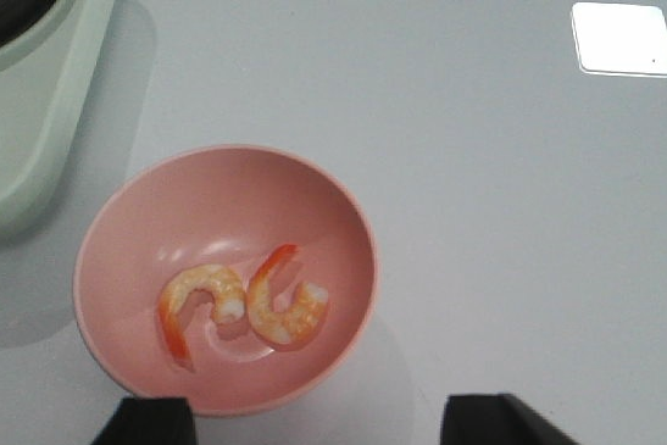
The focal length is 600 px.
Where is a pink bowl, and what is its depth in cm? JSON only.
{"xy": [217, 204], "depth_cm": 31.3}
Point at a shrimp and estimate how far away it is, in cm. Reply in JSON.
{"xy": [290, 326], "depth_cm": 30.3}
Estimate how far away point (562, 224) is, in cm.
34.8
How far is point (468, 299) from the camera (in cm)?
32.7
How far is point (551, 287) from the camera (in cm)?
33.0
